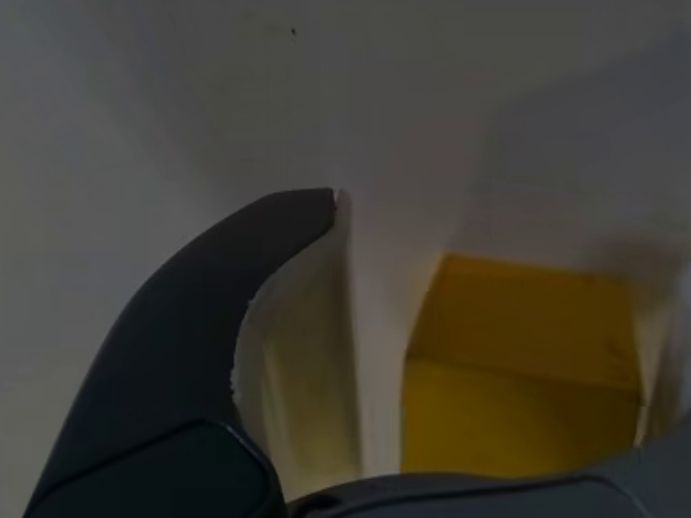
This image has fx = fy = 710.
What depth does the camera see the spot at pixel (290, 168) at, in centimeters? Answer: About 15.7cm from the camera.
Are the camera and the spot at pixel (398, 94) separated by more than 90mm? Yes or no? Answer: yes
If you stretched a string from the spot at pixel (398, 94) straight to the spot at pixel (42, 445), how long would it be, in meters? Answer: It's about 0.168m.
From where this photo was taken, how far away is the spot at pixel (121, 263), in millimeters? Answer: Looks like 183mm.
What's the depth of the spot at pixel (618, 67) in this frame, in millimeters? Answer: I'd estimate 129mm.
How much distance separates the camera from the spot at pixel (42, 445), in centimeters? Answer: About 22.8cm.
